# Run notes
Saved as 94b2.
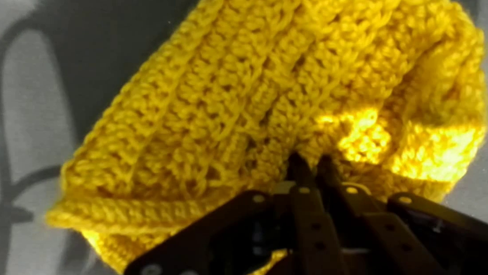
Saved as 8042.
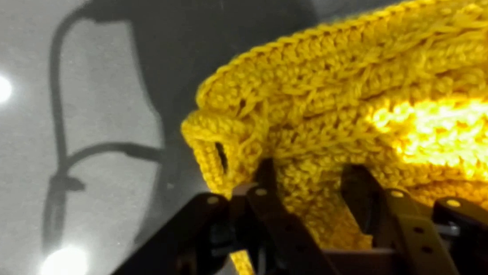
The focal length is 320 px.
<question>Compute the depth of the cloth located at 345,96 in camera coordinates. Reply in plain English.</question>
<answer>The depth at the cloth located at 345,96 is 14.7cm.</answer>
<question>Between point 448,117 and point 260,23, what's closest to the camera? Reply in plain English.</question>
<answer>Looking at point 448,117 and point 260,23, what sits nearer the lens is point 448,117.</answer>
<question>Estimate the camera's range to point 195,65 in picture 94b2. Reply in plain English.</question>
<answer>The camera sees point 195,65 in picture 94b2 at a depth of 13.0cm.</answer>
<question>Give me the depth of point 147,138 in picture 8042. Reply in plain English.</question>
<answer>The picture puts point 147,138 in picture 8042 at a depth of 19.7cm.</answer>
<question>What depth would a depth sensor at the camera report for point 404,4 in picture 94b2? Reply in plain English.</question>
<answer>The distance from the camera to point 404,4 in picture 94b2 is 12.5cm.</answer>
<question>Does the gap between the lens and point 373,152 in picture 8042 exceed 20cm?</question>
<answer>nope</answer>
